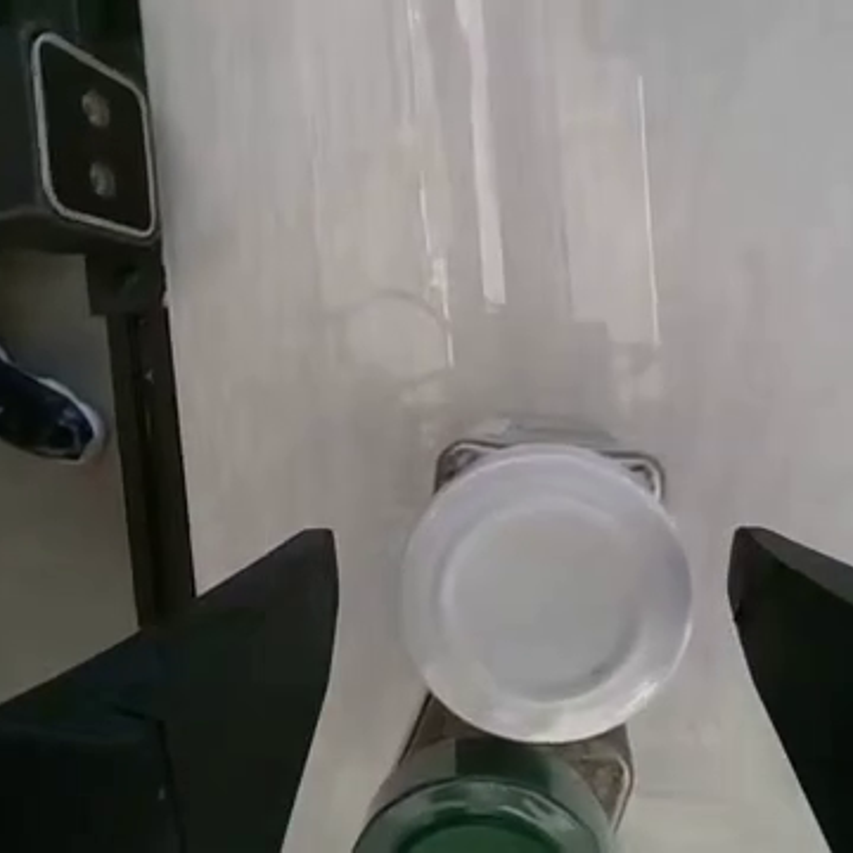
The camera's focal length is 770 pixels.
The side-to-side move that centers the gripper on the white-capped jar near (x=543, y=588) is 1 millimetre to the right.
For the fingertips to be even with the white-capped jar near (x=543, y=588), the arm must advance 7 millimetres.
To line the gripper up with the white-capped jar near (x=543, y=588) in its own frame, it must move 9 millimetres down.
